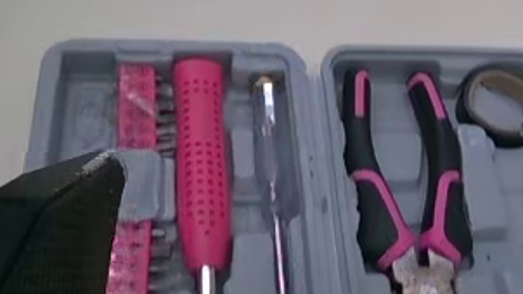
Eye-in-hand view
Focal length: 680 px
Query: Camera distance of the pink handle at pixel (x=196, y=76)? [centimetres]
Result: 30.6 centimetres.
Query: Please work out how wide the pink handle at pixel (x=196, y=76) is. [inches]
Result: 0.8 inches.
